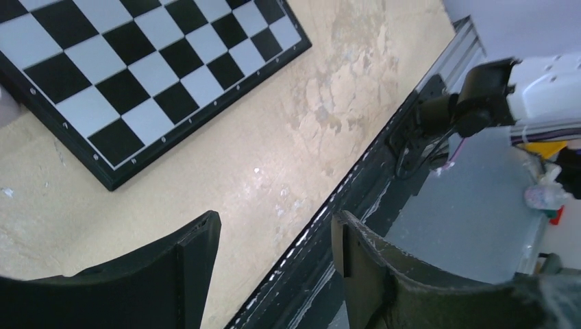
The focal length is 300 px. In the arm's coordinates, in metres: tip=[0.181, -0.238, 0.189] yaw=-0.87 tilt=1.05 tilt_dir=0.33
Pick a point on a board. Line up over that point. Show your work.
Board: at (126, 70)
Spot straight below the gripper: (191, 208)
Gap right in the picture ≈ -0.067 m
Gap up in the picture ≈ 0.121 m
Picture right, in the arm's axes = (cos(yaw), sin(yaw)) = (cos(-0.87), sin(-0.87)) = (0.645, -0.764)
Picture up, in the arm's axes = (-sin(yaw), cos(yaw)) = (0.764, 0.645)
Move = gap right × picture right + gap up × picture up = -0.067 × (0.645, -0.764) + 0.121 × (0.764, 0.645) = (0.049, 0.129) m
New position = tip + move = (0.181, -0.238) + (0.049, 0.129) = (0.230, -0.109) m
Length of the move = √(0.049² + 0.129²) = 0.138 m
Lined up already (within 0.02 m)? 0.138 ≥ 0.02, so no
